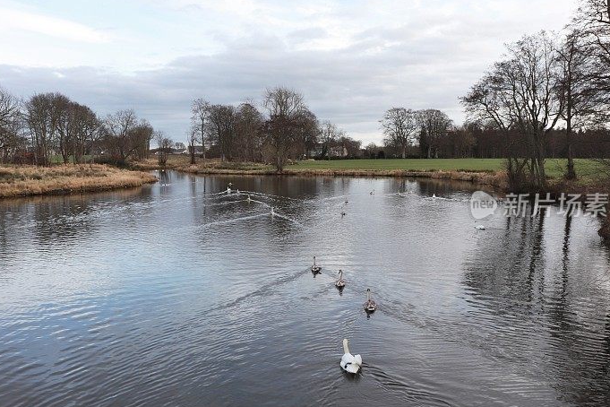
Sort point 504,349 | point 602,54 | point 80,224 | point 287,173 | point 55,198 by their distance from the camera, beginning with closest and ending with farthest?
point 504,349 < point 602,54 < point 80,224 < point 55,198 < point 287,173

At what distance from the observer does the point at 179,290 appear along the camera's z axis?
13812 millimetres

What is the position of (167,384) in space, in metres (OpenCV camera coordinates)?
(-2.47, 3.23, 8.53)

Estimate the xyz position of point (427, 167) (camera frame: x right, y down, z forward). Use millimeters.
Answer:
(19108, -5641, 73724)

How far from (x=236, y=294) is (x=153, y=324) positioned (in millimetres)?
2697

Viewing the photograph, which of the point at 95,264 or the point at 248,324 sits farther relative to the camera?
the point at 95,264

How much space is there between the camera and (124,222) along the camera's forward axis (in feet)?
85.2

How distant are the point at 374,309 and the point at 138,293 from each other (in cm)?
673

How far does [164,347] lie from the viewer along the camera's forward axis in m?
10.0

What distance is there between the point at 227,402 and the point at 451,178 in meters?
53.9

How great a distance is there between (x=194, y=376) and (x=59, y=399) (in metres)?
2.24

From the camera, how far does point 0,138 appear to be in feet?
150

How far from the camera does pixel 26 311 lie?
12190mm

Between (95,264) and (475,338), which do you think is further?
(95,264)

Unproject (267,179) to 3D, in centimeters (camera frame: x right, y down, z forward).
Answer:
(-475, -299, 6010)

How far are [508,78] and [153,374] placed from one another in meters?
38.2

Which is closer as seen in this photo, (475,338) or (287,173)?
(475,338)

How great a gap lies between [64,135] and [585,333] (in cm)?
7694

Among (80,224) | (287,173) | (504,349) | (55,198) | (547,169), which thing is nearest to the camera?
(504,349)

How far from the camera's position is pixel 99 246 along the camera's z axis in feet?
65.5

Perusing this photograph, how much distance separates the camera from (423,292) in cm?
1349

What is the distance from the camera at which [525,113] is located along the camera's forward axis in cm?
3989

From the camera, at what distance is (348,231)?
23.1m
